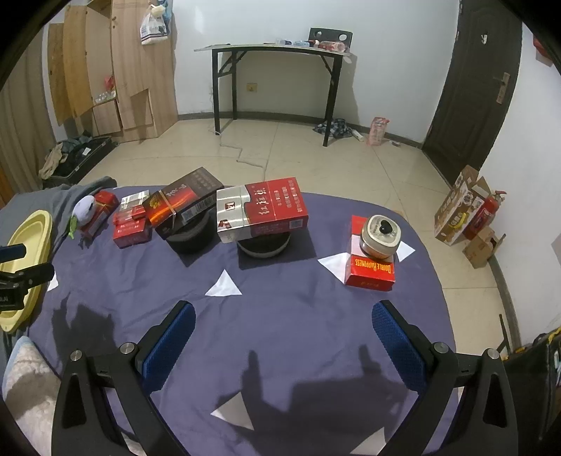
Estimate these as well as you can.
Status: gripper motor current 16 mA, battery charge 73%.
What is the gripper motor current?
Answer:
The gripper motor current is 16 mA.
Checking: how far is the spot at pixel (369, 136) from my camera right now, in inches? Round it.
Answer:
57
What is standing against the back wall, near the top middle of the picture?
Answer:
It is a table with black legs.
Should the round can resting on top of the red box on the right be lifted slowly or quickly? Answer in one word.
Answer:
Slowly
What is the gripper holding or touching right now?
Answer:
Nothing
